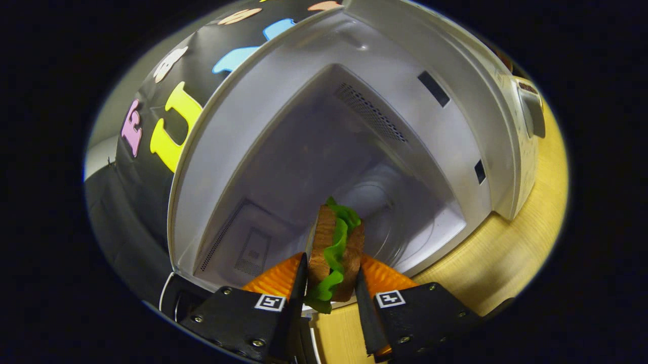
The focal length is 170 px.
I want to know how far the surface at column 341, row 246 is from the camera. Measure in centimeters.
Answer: 10.5
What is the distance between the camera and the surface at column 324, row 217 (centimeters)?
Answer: 12.2
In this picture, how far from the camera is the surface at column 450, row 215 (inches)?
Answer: 4.9
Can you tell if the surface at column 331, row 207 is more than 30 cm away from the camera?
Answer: No.
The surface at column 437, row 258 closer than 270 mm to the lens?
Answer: Yes.
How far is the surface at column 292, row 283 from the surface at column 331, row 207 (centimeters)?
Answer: 7.2
